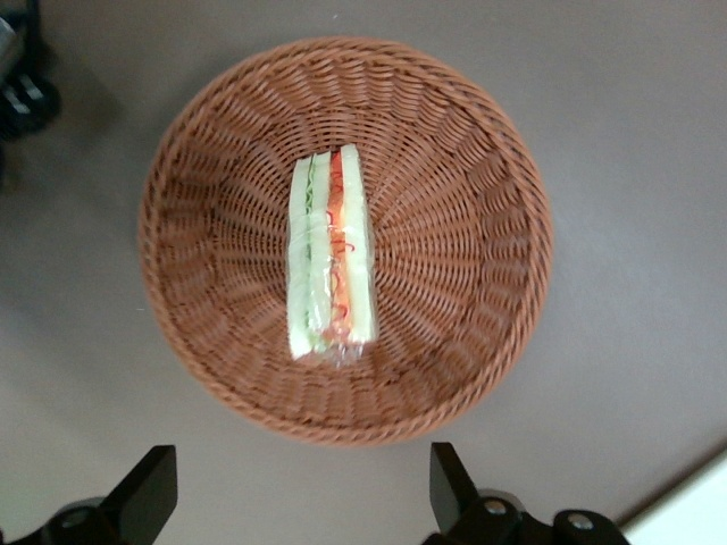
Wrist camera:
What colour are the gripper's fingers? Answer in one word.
Black

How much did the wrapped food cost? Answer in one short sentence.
I can't tell its price from the photo.

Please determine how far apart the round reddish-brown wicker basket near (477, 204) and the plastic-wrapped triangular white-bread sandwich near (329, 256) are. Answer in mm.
It's about 135 mm.

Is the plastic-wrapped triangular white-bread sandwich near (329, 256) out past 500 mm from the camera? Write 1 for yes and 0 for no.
0

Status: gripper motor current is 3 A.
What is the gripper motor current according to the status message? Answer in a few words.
3 A

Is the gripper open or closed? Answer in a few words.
It is open.

